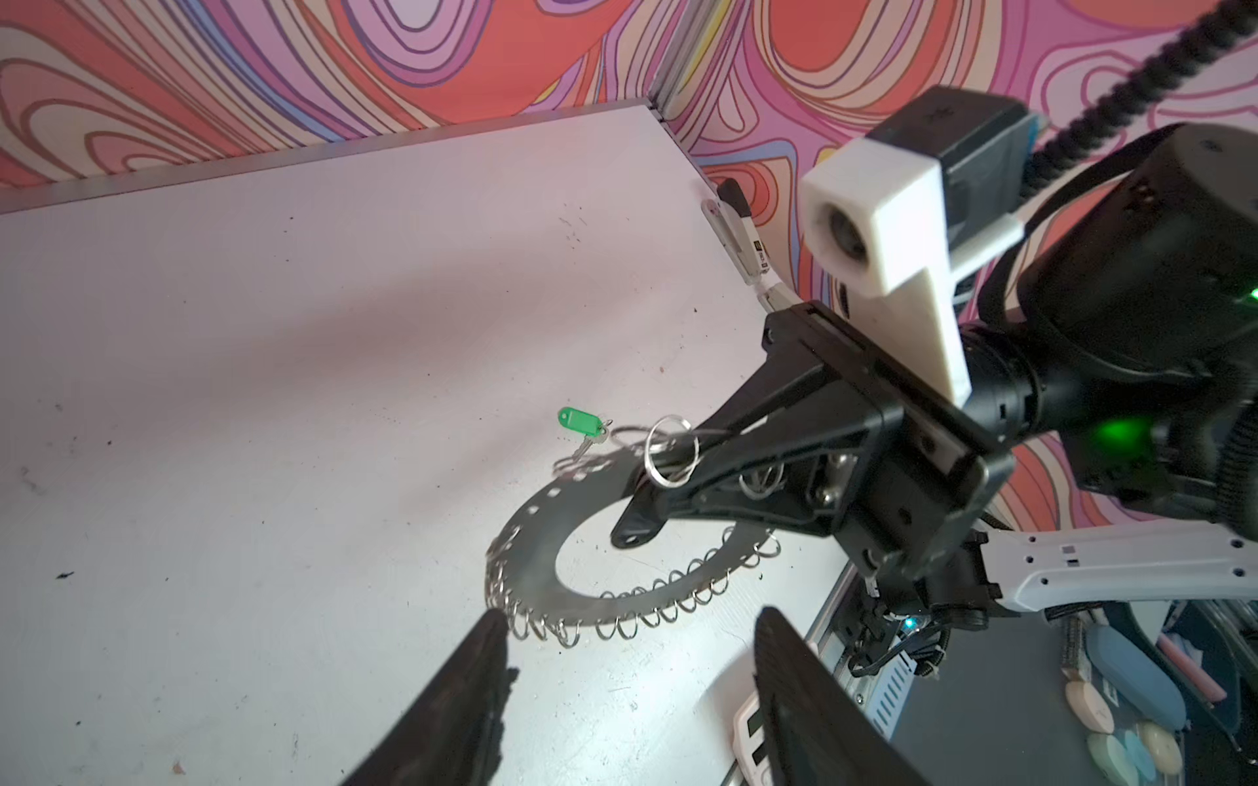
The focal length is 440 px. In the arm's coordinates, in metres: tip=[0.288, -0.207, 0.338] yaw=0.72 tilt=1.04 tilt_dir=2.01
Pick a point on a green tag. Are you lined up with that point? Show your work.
Green tag: pixel (580, 422)
Where the gripper would land, going straight down: (461, 645)
Error right in the image ≈ 0.087 m
Error up in the image ≈ 0.199 m
Image right, in the arm's axes = (cos(yaw), sin(yaw)) = (cos(0.72), sin(0.72)) = (0.752, 0.659)
Image up, in the arm's axes = (-sin(yaw), cos(yaw)) = (-0.659, 0.752)
Move = error right · image right + error up · image up = 0.087 · (0.752, 0.659) + 0.199 · (-0.659, 0.752) = (-0.066, 0.207) m
New position = tip + move = (0.288, -0.207) + (-0.066, 0.207) = (0.222, 0.000) m
Length of the move = √((-0.066)² + 0.207²) = 0.217 m
Lined up (within 0.02 m)? 0.217 ≥ 0.02, so no
